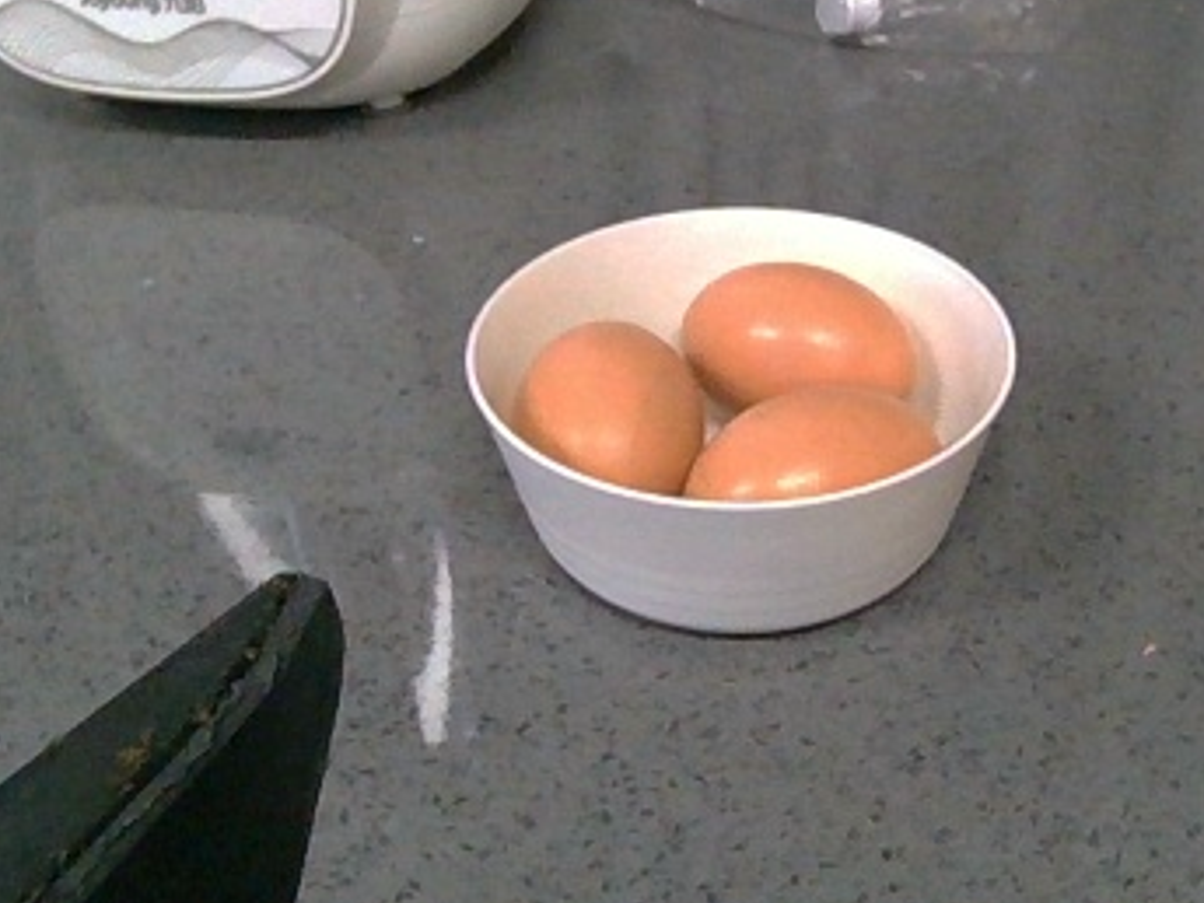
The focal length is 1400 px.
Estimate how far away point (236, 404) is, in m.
0.361
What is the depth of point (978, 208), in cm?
45.9
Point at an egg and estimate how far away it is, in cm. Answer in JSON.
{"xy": [796, 337], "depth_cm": 32.1}
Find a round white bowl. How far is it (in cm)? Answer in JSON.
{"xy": [747, 547], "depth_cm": 26.2}
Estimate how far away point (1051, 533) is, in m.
0.317
